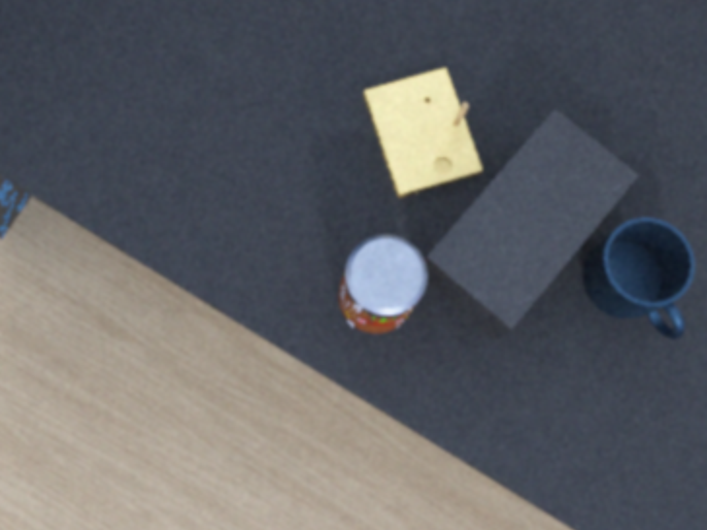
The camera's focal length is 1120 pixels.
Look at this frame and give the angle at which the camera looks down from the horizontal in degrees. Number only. 78
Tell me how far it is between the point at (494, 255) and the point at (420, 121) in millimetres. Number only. 166
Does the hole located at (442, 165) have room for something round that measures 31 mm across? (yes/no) no
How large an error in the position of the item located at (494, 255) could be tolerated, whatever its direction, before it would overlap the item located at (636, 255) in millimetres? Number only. 14
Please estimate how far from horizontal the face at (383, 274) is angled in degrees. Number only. 0
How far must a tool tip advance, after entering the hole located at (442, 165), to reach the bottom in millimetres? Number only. 6
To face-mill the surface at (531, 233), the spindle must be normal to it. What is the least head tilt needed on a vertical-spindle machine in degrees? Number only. 0
